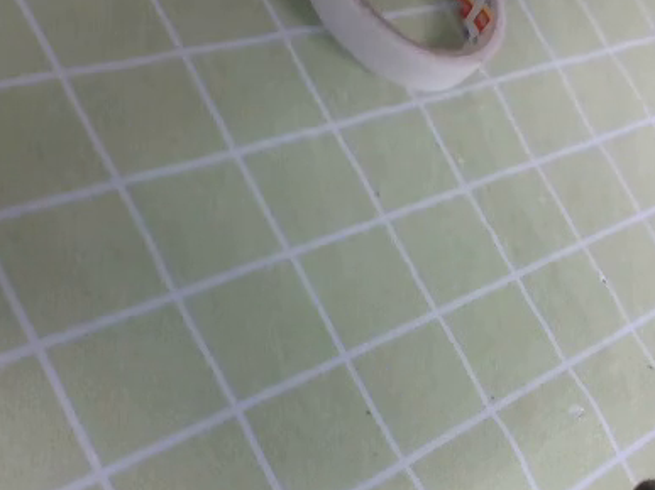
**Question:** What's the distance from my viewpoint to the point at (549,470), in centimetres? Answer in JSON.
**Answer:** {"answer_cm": 35.9}

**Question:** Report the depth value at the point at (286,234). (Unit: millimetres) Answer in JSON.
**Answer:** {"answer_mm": 348}

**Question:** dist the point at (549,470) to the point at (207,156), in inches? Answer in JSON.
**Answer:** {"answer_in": 6.4}

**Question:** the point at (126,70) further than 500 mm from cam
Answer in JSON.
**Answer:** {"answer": false}

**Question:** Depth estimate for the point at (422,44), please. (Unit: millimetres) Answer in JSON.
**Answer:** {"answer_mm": 402}

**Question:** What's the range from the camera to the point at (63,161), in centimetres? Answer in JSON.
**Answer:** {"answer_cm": 31.4}

